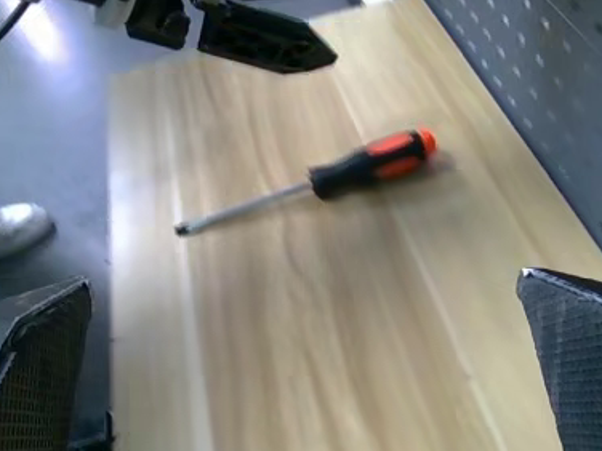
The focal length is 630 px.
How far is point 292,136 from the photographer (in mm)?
474

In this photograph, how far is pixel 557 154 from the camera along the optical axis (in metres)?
0.399

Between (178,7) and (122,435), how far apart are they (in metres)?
0.231

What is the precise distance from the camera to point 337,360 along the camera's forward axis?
1.130 feet

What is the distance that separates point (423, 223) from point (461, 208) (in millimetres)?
26

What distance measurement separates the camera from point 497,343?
1.113 ft

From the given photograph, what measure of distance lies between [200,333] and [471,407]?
155 millimetres

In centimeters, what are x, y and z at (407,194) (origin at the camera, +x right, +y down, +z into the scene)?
(6.9, -2.0, 41.9)

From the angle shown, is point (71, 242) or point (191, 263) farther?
point (71, 242)

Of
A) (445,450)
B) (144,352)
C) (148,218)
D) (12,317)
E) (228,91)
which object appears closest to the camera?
(12,317)

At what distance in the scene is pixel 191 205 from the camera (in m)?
0.440

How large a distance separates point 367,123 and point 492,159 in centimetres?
9.4

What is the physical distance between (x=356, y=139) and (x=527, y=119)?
11.4cm

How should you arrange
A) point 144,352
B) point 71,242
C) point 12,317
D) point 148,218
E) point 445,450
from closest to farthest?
point 12,317
point 445,450
point 144,352
point 148,218
point 71,242

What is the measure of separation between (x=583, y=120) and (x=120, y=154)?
0.323m

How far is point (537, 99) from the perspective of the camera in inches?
16.09

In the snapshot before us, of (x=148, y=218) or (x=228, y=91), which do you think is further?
(x=228, y=91)

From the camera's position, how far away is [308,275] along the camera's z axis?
15.21 inches

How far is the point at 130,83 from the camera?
548mm

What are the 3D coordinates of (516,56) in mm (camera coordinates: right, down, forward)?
(138, -109, 422)

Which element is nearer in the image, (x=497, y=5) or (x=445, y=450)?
(x=445, y=450)

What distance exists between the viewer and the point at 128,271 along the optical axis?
16.01 inches

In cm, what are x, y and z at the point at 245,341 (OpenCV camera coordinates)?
(-3.2, 6.7, 36.1)
